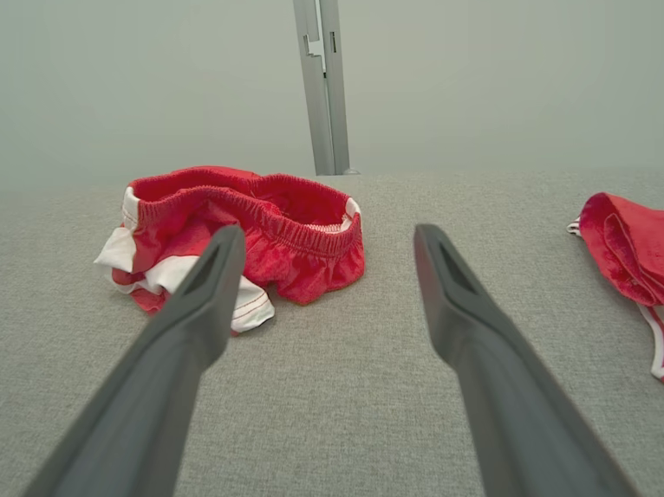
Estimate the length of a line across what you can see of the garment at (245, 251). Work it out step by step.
Actual size ≈ 19.2 cm
Endpoints: (110, 236), (364, 266)
Size in the image = √((364 − 110)² + (266 − 236)²) = 256 px
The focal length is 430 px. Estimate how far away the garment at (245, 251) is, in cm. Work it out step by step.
Depth = focal length × actual size / size in the image = 430 × 19.2 / 256 = 32.2 cm
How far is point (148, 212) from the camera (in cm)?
27.4
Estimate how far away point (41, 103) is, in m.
0.910
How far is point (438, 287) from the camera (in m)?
0.088
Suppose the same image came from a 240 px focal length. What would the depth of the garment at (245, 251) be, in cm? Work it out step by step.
Depth = focal length × actual size / size in the image = 240 × 19.2 / 256 = 18.0 cm
